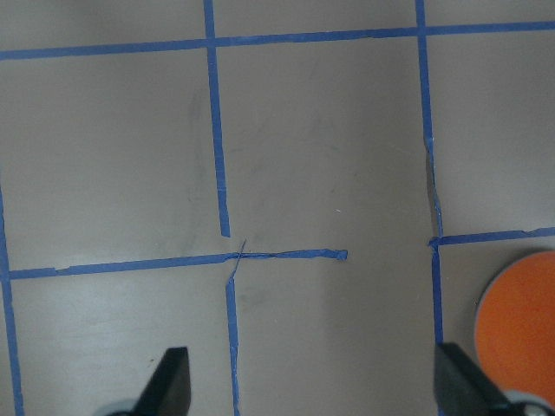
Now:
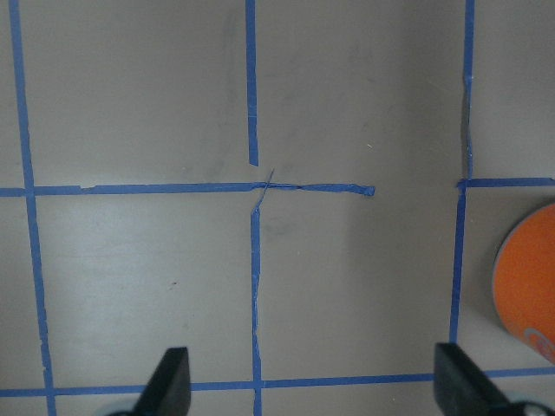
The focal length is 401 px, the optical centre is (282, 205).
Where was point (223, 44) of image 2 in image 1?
[189, 124]
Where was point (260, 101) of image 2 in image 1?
[228, 175]
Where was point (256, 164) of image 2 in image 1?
[228, 235]
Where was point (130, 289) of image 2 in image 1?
[107, 369]
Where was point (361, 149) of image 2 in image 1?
[330, 214]
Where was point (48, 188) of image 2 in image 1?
[23, 272]
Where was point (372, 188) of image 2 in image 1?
[345, 252]
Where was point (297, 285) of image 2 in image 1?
[277, 354]
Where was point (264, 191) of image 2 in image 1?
[237, 261]
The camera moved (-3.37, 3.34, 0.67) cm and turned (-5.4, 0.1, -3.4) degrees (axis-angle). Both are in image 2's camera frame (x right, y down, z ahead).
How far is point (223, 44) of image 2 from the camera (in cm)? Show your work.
Match in image 1: (189, 124)
Lens distortion: small
Without the rotation = (189, 124) rotated by (5.4, -0.1, 3.4) degrees = (192, 78)
Disparity in y = 78 − 44 = 34 px
Pixels from centre = 78 − 205 = -127 px
Depth = (focal length × move down − pixels from centre × move ahead) / disparity = (401 × 3.34 − (-127) × 0.67) / 34 = (1339.34 − (-85.09)) / 34 = 1424.43 / 34 = 41.9 cm
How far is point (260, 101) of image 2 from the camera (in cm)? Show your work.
Match in image 1: (228, 175)
Lens distortion: small
Without the rotation = (228, 175) rotated by (5.4, -0.1, 3.4) degrees = (230, 133)
Disparity in y = 133 − 101 = 32 px
Pixels from centre = 133 − 205 = -72 px
Depth = (focal length × move down − pixels from centre × move ahead) / disparity = (401 × 3.34 − (-72) × 0.67) / 32 = (1339.34 − (-48.24)) / 32 = 1387.58 / 32 = 43.4 cm
